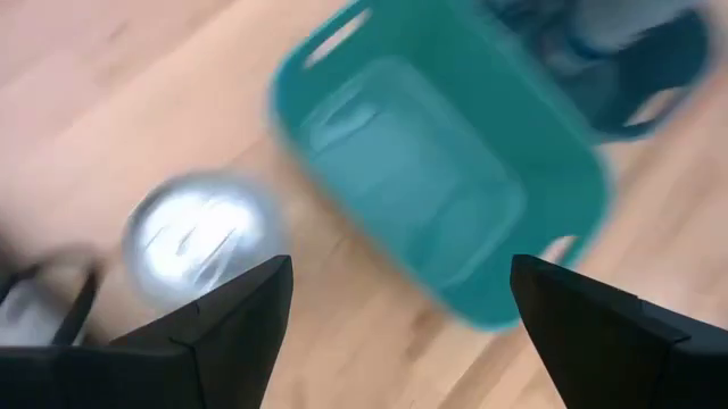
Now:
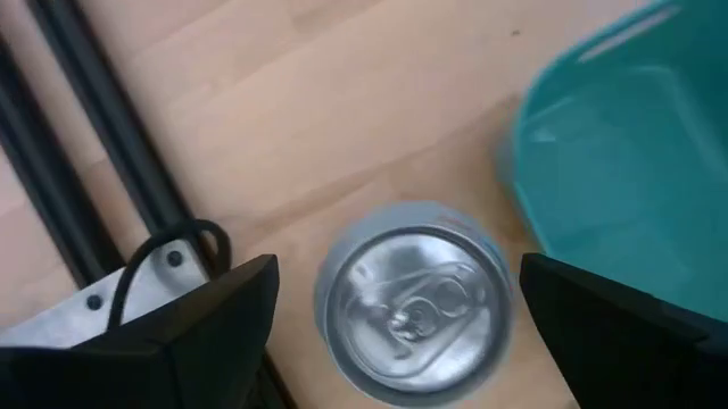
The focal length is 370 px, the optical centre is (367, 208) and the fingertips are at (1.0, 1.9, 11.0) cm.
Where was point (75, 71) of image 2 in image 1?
out of view
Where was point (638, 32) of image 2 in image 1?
[351, 31]
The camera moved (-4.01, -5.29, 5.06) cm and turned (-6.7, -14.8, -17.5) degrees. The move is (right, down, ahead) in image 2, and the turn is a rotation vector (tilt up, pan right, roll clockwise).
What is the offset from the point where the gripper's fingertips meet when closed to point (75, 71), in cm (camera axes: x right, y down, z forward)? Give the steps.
Match in image 1: out of view, so can't triangulate
Depth by eye: about 21.4 cm
Right of the camera: about -17.1 cm
Down from the camera: about -8.1 cm
From the fingertips = (right, down, depth) - fingertips = (-17.1, -8.1, 21.4) - (1.0, 1.9, 11.0) = (-18.1, -10.0, 10.4) cm
If I closed now, would that point be between the fingertips? no
